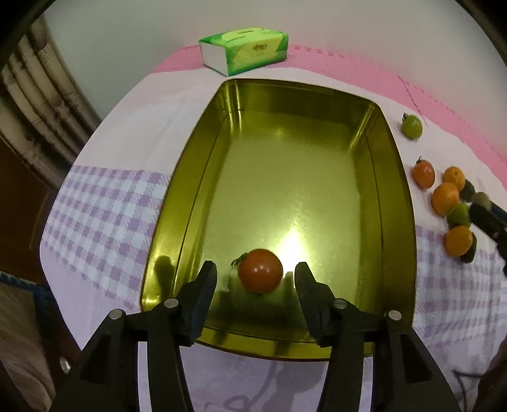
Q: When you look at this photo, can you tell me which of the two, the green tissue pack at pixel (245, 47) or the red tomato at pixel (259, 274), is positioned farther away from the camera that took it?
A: The green tissue pack is further.
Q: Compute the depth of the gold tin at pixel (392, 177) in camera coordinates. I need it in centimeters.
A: It's roughly 13.6 centimeters from the lens.
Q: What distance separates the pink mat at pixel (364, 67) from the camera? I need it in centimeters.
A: It's roughly 27.7 centimeters from the lens.
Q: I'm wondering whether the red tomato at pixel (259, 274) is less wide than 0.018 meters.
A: Nope
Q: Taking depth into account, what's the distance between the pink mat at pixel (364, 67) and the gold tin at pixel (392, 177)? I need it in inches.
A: Straight line: 13.2 inches.
